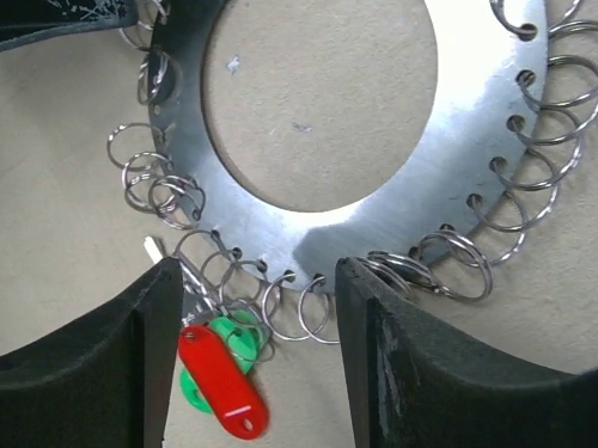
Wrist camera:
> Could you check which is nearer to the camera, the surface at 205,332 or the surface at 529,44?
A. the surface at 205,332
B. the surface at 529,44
B
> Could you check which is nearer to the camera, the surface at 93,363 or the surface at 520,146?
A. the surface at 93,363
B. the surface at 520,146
A
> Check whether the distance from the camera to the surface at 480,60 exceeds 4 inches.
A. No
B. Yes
B
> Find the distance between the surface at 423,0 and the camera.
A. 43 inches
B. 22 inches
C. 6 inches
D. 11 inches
C
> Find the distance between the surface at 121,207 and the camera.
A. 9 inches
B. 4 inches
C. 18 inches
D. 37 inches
A
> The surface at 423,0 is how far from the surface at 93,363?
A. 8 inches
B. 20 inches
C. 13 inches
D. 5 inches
D
